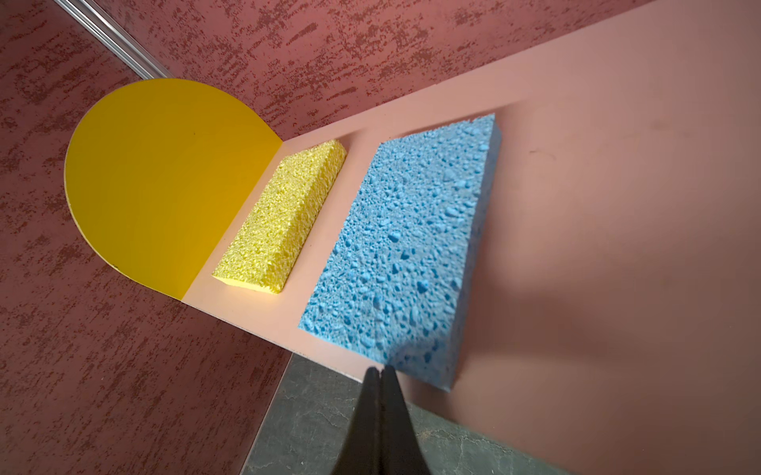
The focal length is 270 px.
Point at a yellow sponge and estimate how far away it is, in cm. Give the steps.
Pixel: (257, 261)
Opposite edges: (244, 286), (332, 140)
Span in pixels = sqrt((332 - 244)**2 + (286 - 140)**2) = 170 px
True span ~ 12.3 cm
Depth = focal length * true span / span in pixels = 270 * 12.3 / 170 = 19.5 cm
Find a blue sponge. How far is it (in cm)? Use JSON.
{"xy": [387, 305], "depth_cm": 10.6}
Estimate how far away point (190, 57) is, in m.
0.47
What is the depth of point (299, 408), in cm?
60.7
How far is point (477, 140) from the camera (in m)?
0.13
